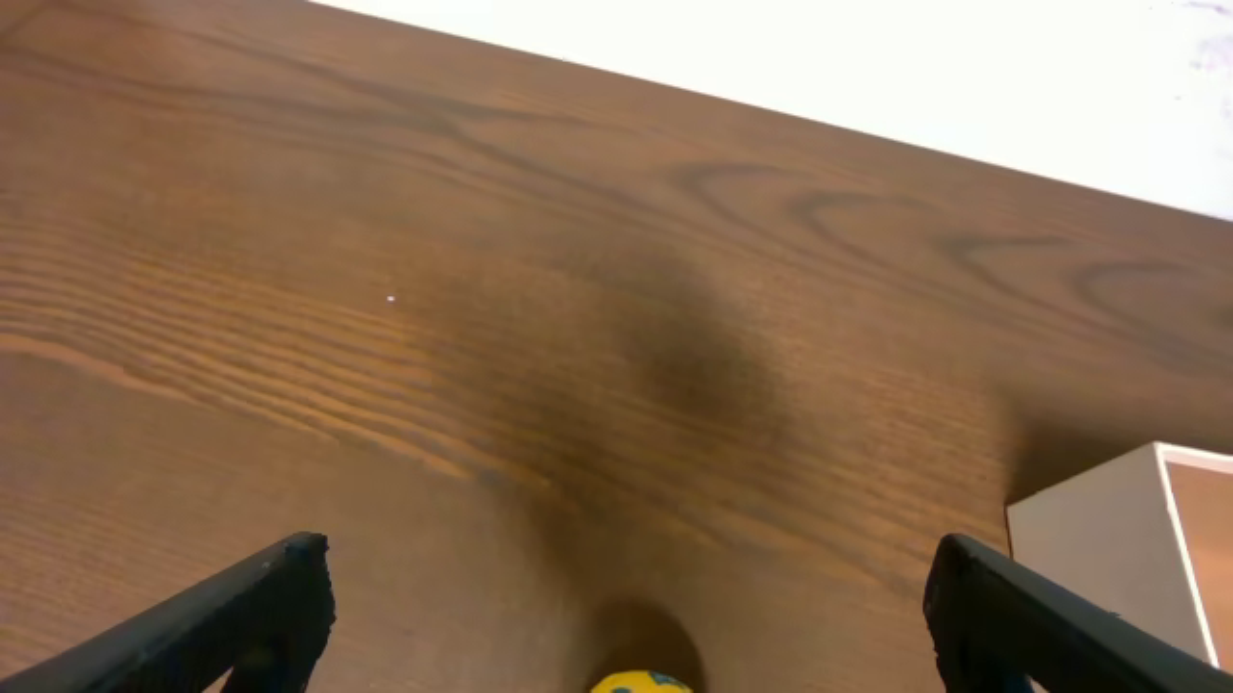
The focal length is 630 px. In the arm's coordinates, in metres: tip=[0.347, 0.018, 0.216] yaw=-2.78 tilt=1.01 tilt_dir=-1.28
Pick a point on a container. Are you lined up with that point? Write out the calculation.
Container: pixel (1137, 530)
Where the gripper would land, going straight down: (566, 676)
Gap right in the image ≈ 0.240 m
Gap up in the image ≈ 0.053 m
Image right, in the arm's axes = (cos(yaw), sin(yaw)) = (cos(-2.78), sin(-2.78)) = (-0.935, -0.354)
Image up, in the arm's axes = (-sin(yaw), cos(yaw)) = (0.354, -0.935)
Move = gap right × image right + gap up × image up = 0.240 × (-0.935, -0.354) + 0.053 × (0.354, -0.935) = (-0.206, -0.135) m
New position = tip + move = (0.347, 0.018) + (-0.206, -0.135) = (0.141, -0.117) m
Length of the move = √((-0.206)² + (-0.135)²) = 0.246 m
Lined up (within 0.02 m)? 0.246 ≥ 0.02, so no
